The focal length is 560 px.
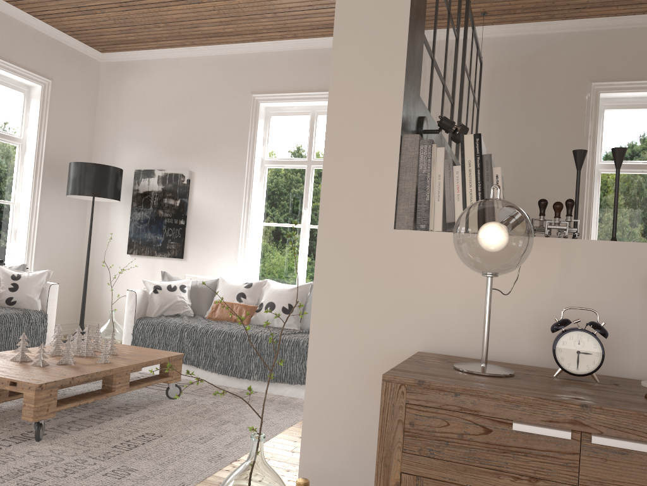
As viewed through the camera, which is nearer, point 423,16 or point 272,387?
point 423,16

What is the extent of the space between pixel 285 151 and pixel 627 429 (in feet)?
16.1

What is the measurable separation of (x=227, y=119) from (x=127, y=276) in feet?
6.47

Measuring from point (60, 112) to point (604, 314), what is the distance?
5.77 m

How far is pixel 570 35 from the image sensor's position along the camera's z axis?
15.1ft

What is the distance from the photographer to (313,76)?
17.6 feet

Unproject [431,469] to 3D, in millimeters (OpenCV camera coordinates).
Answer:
(213, 445, 1100)

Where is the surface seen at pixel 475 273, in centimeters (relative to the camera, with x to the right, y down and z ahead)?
(41, 8, 150)

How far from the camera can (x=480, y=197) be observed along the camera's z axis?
1.52 metres

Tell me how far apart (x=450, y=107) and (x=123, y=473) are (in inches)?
96.5

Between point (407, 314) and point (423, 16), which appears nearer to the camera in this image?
point (407, 314)

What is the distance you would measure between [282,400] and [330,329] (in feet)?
8.00

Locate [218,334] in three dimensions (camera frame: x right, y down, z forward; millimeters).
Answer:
(-787, 687, 4217)

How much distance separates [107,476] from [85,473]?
0.32ft

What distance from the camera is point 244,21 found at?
5062 mm

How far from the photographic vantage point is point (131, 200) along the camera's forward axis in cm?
601

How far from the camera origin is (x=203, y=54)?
5803 mm

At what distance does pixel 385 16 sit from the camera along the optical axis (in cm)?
163

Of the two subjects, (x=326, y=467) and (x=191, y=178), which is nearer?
(x=326, y=467)

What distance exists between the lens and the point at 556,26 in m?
4.59

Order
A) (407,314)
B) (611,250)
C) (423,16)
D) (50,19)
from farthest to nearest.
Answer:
(50,19) > (423,16) > (407,314) > (611,250)

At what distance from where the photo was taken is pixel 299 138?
560 centimetres

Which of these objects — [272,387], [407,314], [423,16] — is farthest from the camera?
[272,387]
